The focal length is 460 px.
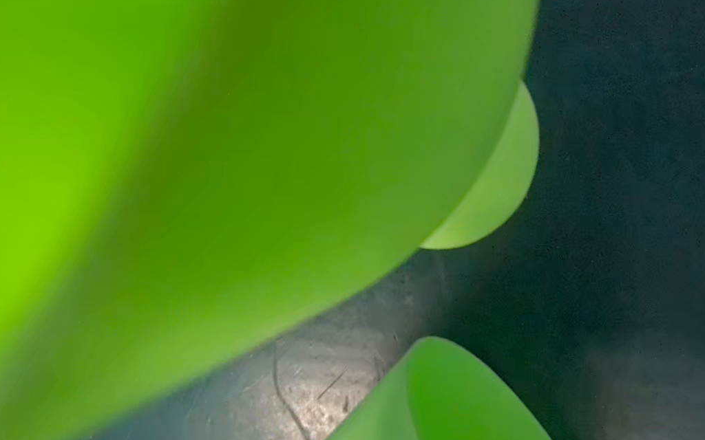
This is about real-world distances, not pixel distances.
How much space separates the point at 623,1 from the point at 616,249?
77 mm

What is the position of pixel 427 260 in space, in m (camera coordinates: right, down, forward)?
(0.029, 0.014, 0.175)

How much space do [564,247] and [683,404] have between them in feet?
0.195

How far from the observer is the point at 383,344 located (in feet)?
0.601

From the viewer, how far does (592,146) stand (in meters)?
0.151

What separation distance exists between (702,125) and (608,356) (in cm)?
7.6

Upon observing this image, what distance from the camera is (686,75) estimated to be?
0.140m

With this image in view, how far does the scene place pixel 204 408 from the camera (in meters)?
0.218

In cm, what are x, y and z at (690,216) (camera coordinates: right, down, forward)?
(10.9, -0.1, 14.1)

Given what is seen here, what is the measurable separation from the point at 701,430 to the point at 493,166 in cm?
10.4

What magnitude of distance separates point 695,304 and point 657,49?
0.256 ft

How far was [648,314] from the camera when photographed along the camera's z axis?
0.481 feet

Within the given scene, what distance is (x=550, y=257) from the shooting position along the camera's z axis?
15.8cm

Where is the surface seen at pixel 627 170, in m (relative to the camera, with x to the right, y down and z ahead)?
(0.092, -0.016, 0.147)

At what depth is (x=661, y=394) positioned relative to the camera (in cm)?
14.6

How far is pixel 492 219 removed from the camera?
0.538ft

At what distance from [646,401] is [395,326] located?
3.48 inches

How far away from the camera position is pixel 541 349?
0.160 metres
